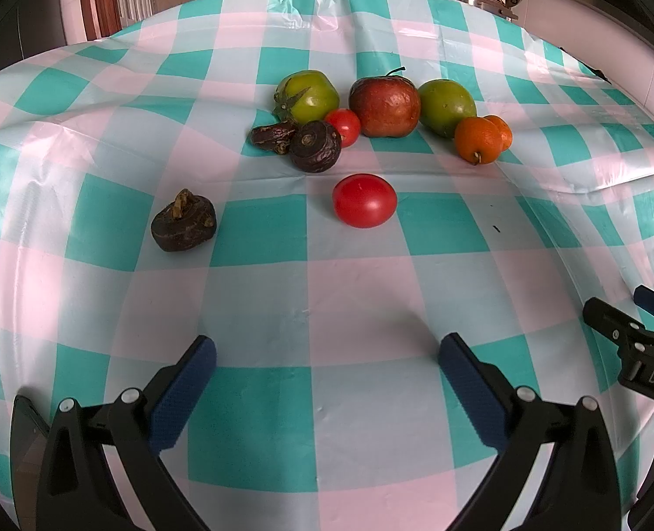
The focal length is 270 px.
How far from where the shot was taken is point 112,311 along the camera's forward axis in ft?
0.399

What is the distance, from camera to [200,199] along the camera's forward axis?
146mm

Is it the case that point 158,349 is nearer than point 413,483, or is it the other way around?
point 413,483

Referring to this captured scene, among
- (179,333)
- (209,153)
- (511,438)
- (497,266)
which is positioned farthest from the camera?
(209,153)

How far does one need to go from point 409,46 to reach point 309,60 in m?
0.121

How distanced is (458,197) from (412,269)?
8.0cm

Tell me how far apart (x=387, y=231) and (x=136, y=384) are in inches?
6.35

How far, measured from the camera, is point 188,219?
0.443ft

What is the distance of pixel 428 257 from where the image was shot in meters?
0.142

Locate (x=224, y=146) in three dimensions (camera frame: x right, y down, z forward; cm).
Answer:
(-8.2, -9.5, 19.0)

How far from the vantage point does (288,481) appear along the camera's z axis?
0.080 metres

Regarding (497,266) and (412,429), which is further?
(497,266)

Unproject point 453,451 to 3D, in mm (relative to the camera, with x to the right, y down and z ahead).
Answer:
(53, 78, 84)

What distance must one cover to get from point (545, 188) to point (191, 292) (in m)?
0.306

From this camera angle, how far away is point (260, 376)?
10.6 centimetres

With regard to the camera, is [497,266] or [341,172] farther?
[341,172]

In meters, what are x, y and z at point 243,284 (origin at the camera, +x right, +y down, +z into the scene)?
(-0.043, 0.010, 0.134)

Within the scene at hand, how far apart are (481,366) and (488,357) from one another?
0.041 metres

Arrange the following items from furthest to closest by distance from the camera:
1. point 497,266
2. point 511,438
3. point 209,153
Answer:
1. point 209,153
2. point 497,266
3. point 511,438

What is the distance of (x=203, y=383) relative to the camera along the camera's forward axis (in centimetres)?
9.2

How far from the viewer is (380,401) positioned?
0.100 m

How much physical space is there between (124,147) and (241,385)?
164mm

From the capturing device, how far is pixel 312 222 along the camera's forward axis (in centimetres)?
15.9
